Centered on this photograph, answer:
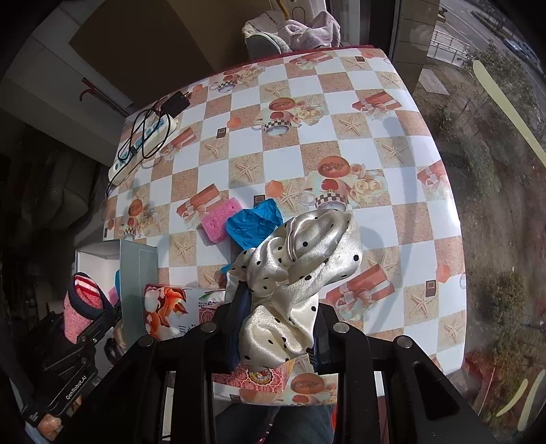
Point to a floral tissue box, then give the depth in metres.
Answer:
(170,307), 0.273 metres

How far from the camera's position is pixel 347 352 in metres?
0.061

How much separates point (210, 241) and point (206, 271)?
0.051 metres

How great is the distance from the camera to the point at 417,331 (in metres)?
0.248

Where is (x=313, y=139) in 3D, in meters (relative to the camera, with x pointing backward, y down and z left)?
(-0.339, -0.163, -0.066)

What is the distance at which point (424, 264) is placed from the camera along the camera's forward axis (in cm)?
26.5

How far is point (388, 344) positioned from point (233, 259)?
0.953 feet

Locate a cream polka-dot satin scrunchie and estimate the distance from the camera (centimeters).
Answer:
[300, 266], 9.6 centimeters

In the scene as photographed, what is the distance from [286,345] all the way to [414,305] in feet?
0.926

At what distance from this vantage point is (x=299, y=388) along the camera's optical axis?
0.875ft

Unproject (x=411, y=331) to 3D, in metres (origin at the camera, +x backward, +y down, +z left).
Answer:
(-0.251, 0.151, -0.211)

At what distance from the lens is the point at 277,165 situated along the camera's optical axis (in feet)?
1.133

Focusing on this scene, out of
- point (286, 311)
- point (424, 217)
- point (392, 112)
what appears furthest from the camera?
point (392, 112)

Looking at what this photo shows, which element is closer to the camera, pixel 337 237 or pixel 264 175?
pixel 337 237

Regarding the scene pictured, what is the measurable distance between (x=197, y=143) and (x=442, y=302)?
545 mm

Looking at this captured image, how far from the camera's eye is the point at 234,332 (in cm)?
7.8

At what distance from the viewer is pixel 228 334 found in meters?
0.075

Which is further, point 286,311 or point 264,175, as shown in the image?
point 264,175

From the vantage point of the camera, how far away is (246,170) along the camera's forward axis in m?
0.357
